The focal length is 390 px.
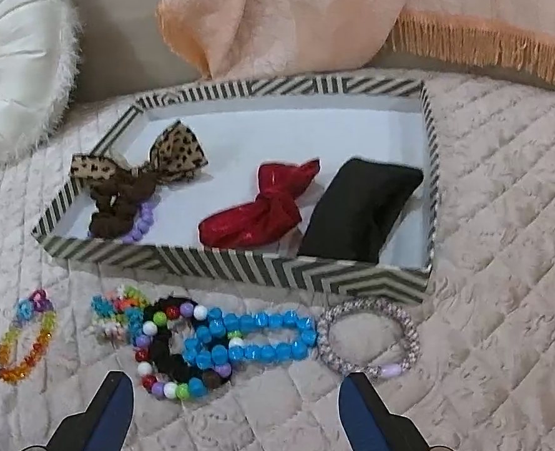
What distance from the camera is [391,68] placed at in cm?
44.5

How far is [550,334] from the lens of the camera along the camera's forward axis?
0.188 m

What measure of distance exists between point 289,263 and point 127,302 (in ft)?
0.380

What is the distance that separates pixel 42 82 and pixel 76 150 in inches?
5.07

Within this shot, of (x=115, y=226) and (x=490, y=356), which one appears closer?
(x=490, y=356)

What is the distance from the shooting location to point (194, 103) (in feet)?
1.410

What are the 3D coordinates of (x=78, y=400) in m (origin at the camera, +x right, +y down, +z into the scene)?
(-0.133, 0.116, 0.214)

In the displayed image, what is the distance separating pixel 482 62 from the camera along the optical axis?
382 millimetres

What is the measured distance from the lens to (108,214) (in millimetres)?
318

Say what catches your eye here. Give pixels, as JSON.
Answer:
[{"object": "blue bead bracelet", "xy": [250, 344]}]

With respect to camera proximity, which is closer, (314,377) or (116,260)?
(314,377)

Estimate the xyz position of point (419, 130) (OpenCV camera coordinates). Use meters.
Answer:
(0.135, -0.093, 0.342)

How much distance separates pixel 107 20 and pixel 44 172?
0.918 ft

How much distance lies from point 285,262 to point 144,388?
118 millimetres

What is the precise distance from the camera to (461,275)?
0.759 ft

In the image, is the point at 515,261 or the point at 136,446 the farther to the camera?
the point at 515,261

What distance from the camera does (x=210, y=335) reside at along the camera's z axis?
219mm

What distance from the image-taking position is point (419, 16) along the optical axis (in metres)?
0.371
